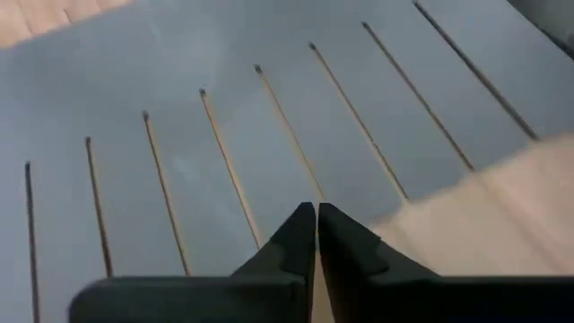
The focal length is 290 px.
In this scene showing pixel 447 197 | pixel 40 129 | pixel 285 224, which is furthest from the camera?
pixel 40 129

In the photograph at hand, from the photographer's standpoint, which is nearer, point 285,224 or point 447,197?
point 285,224

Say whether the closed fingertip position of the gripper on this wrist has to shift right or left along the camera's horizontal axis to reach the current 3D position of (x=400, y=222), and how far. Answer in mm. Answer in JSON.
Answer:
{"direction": "right", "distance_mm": 39}

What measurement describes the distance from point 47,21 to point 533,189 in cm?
30.4

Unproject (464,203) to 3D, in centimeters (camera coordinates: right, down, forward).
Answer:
(7.8, 1.8, 12.9)

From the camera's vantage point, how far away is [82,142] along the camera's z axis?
0.160 metres

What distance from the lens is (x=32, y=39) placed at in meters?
0.192

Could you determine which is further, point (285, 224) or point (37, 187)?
point (37, 187)

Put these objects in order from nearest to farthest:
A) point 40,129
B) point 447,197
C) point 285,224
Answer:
point 285,224, point 447,197, point 40,129

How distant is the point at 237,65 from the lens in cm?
17.0

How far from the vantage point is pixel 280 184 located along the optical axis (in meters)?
0.141

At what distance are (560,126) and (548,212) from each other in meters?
0.045

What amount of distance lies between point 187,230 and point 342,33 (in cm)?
13.9

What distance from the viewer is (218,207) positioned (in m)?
0.139

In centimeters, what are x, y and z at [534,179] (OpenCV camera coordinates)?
(11.1, 0.7, 13.0)

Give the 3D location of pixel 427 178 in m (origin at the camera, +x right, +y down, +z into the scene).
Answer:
(0.064, 0.007, 0.135)

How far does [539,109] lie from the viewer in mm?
143

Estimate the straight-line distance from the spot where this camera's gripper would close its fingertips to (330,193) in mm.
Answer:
29

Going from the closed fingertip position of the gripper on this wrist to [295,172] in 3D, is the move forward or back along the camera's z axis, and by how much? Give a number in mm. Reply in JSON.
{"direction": "forward", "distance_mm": 33}

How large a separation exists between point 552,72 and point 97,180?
0.244m

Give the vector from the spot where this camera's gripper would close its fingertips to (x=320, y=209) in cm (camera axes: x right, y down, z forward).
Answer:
(0.0, -0.4, -1.1)

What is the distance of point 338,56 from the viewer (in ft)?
0.545

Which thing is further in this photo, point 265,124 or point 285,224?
point 265,124

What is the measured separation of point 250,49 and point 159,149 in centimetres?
7.9

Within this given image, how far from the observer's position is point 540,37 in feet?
0.518

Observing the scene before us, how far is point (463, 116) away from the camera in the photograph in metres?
0.146
